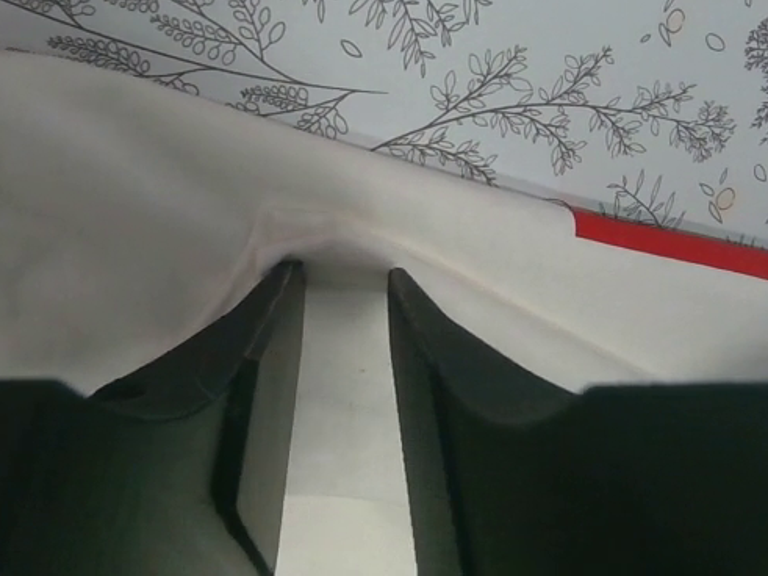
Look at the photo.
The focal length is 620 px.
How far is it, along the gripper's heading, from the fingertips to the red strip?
0.028 m
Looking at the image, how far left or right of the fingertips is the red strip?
0.097 m right
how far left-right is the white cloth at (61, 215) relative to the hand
0.059 m left
